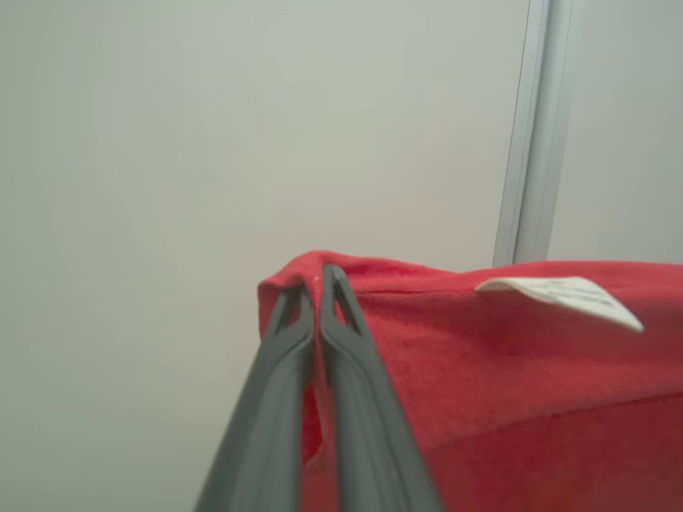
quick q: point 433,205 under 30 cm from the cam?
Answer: No
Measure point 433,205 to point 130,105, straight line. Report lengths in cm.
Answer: It comes to 33.5 cm.
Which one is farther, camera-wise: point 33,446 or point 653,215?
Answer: Point 653,215 is the more distant one.
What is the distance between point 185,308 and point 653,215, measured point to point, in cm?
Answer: That's roughly 59.4 cm.
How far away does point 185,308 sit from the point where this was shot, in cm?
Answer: Looks like 38.5 cm.
